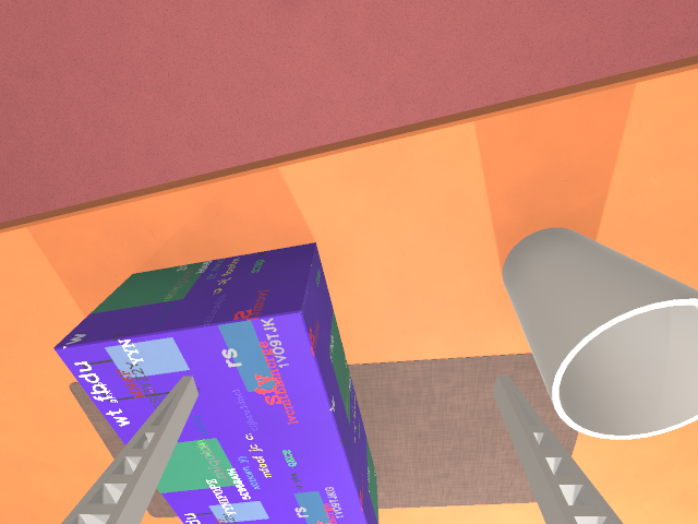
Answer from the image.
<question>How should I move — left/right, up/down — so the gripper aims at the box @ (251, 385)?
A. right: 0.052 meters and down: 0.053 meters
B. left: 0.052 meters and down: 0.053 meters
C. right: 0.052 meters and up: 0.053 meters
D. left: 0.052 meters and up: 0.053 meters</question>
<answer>B.</answer>
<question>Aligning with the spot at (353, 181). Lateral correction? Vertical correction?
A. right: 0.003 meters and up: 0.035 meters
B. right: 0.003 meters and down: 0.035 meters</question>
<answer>A.</answer>
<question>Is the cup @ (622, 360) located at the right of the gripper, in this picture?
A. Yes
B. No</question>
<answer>A.</answer>
